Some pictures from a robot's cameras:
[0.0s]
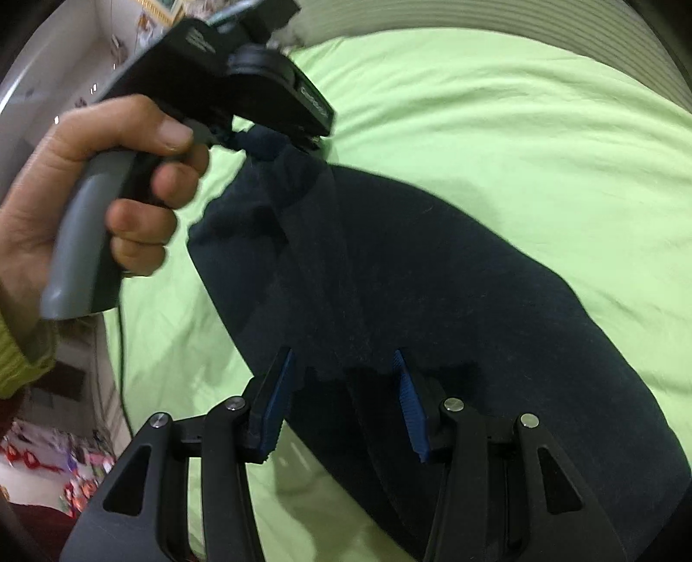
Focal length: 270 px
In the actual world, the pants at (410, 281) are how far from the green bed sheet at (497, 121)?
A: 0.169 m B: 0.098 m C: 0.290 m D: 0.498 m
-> A
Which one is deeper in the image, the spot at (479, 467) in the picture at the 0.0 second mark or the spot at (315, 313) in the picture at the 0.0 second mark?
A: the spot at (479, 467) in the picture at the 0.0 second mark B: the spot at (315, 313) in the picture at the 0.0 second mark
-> B
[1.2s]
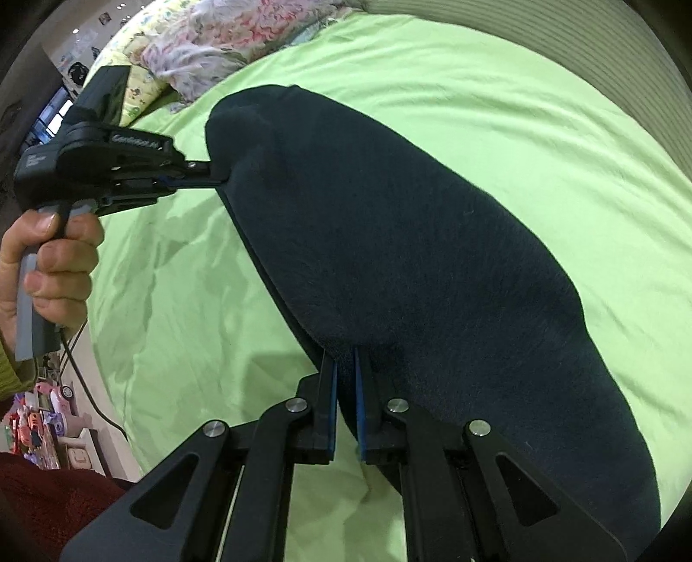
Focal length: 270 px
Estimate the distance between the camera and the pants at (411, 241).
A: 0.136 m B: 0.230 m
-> A
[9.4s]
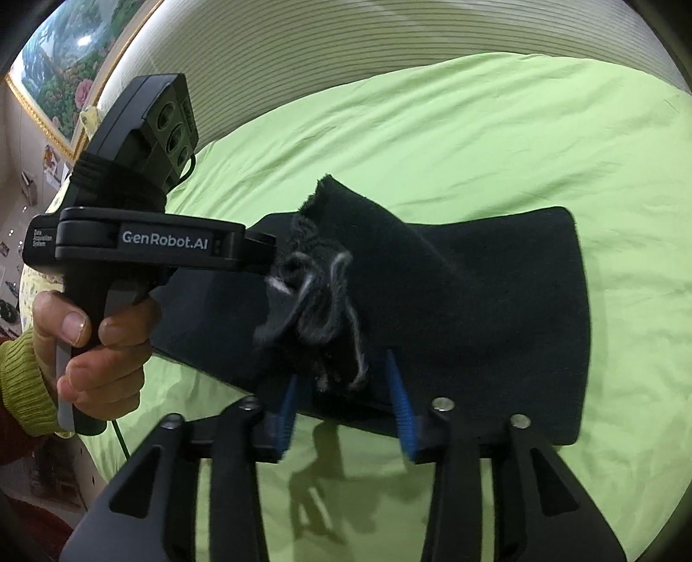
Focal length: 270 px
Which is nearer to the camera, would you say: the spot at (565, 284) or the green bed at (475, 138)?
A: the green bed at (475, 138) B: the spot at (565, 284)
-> B
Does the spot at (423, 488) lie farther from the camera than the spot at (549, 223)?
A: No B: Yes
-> A
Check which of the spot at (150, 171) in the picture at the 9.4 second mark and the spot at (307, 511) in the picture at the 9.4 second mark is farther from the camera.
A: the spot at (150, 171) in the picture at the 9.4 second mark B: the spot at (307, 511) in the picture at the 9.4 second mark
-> B
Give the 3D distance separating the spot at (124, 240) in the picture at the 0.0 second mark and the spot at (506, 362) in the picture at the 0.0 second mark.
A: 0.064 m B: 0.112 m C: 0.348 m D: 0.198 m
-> D
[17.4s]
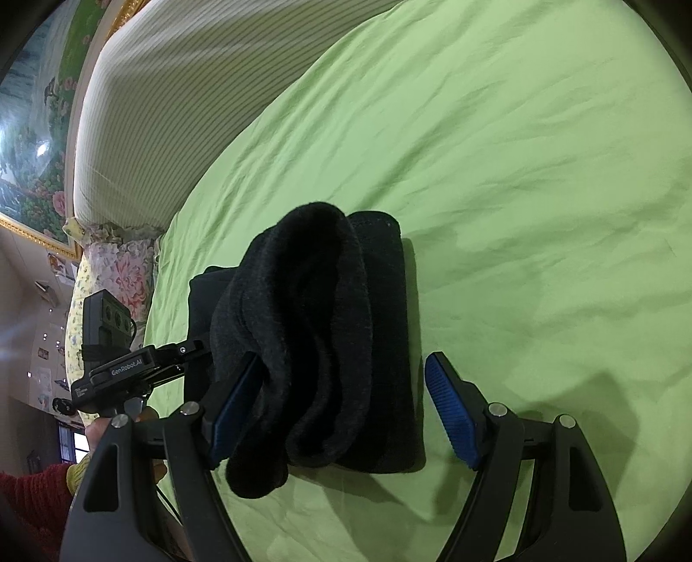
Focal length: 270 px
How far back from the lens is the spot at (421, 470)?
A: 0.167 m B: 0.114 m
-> B
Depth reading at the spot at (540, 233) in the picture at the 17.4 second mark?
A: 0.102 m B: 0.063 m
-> A
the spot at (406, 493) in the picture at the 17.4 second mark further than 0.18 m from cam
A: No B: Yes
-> A
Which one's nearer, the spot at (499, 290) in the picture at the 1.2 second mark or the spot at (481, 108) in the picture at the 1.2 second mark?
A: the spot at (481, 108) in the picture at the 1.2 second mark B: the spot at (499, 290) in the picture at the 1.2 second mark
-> B
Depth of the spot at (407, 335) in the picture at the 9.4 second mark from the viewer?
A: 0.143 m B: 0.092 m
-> A
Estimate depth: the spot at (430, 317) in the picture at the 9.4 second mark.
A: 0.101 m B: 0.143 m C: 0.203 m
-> B
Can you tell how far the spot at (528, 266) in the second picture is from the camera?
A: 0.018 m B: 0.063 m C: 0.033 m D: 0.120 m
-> D
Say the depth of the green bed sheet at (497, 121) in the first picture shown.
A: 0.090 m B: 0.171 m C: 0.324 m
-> B
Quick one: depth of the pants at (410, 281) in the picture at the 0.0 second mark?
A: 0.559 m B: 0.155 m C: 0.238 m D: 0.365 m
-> B
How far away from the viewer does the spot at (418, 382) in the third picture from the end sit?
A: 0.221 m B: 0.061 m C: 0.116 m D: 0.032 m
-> C
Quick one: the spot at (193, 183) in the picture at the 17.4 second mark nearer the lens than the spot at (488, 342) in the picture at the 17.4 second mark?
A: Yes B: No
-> B
